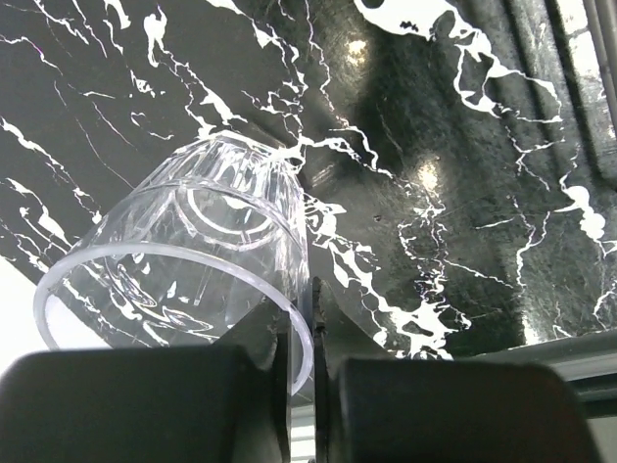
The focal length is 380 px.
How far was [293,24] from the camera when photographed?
14.4cm

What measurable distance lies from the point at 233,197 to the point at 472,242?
11.4cm

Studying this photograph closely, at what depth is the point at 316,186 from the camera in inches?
7.13

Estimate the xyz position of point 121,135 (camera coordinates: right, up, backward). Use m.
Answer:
(-0.095, 0.049, -0.194)

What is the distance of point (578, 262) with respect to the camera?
16.9 centimetres

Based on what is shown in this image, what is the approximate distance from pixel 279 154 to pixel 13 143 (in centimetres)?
16.0

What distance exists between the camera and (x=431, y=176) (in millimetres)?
164

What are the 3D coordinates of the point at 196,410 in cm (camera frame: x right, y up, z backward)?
(-1.0, -1.6, -3.3)

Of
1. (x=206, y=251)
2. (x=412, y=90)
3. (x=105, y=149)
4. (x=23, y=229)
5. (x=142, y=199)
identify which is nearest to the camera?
(x=206, y=251)

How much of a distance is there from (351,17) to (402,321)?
15.6 cm

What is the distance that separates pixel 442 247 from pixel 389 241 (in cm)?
2.5

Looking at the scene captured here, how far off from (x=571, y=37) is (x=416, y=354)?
0.141m

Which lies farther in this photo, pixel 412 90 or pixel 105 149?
pixel 105 149

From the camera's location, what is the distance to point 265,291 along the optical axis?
0.102m

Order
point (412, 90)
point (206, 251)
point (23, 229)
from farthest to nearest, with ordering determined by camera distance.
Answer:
point (23, 229) > point (412, 90) > point (206, 251)

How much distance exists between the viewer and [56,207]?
0.778 feet

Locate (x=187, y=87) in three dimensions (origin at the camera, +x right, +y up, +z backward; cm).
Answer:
(-5.4, 6.4, -17.0)

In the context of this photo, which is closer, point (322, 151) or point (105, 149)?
point (322, 151)

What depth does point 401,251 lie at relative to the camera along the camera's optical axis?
0.190 m

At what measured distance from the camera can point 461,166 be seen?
15.8cm

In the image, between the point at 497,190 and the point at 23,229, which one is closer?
the point at 497,190

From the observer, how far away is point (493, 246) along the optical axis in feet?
0.574

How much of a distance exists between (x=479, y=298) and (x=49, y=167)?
249mm
